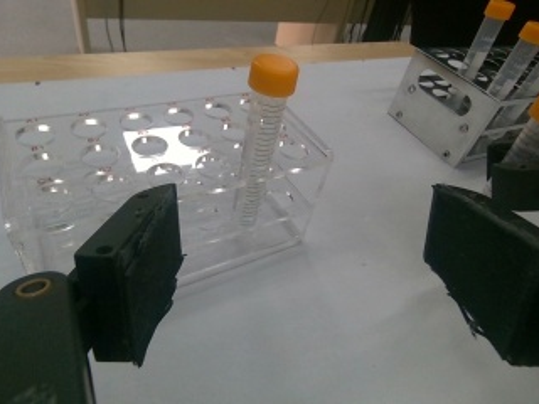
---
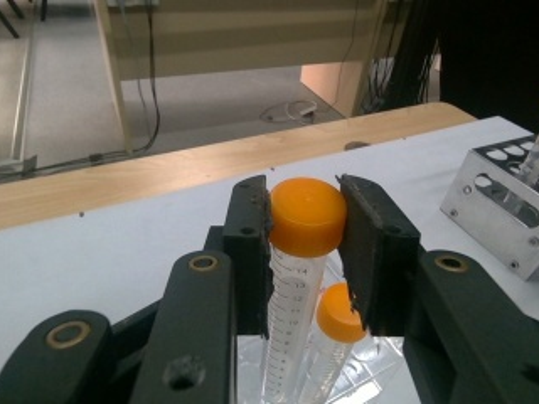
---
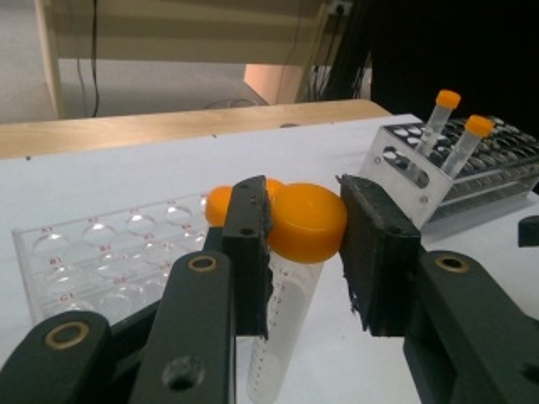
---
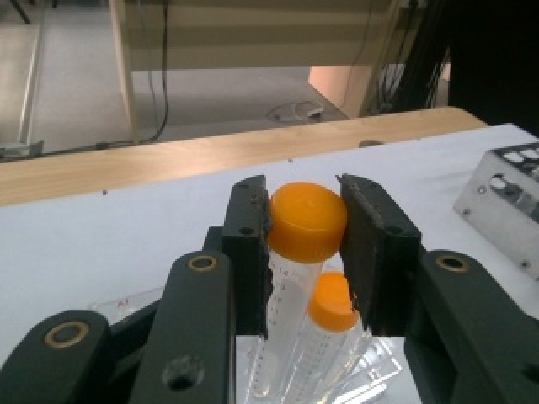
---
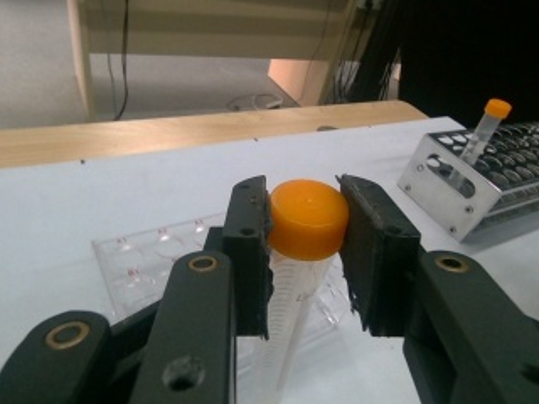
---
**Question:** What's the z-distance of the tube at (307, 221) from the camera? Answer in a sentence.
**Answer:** The tube at (307, 221) sits about 99 mm away.

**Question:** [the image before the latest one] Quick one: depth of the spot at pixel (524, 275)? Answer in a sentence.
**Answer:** It's roughly 326 mm from the lens.

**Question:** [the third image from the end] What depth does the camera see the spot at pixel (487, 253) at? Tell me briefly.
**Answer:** 392 mm or so.

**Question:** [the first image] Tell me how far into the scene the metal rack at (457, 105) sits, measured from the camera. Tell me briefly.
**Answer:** About 339 mm.

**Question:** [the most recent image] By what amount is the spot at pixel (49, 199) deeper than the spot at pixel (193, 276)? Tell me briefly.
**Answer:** By about 246 mm.

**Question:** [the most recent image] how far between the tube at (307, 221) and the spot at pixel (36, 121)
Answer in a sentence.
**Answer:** I get 1761 mm.

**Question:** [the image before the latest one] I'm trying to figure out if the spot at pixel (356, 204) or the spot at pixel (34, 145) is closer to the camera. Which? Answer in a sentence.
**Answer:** The nearer one is the spot at pixel (356, 204).

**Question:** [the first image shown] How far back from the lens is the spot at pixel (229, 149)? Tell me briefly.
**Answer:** About 192 mm.

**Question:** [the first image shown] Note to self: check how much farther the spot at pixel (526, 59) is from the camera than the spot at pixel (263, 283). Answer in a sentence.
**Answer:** It's 69 mm deeper.

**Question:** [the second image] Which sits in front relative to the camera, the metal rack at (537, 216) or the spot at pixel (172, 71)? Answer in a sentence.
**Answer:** The metal rack at (537, 216) is nearer.

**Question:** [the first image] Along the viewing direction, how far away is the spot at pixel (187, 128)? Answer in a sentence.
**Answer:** The depth is 198 mm.

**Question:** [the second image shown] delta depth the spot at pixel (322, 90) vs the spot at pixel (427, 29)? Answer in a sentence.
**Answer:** Depth difference is 773 mm.

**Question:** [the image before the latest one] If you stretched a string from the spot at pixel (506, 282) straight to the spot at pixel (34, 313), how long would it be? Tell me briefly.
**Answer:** Around 371 mm, point to point.

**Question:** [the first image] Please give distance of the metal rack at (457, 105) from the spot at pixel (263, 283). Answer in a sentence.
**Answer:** My estimate is 256 mm.

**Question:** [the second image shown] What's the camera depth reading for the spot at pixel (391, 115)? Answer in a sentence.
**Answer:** I'd estimate 583 mm.

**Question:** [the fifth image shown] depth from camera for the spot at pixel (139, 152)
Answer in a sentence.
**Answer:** The depth is 419 mm.

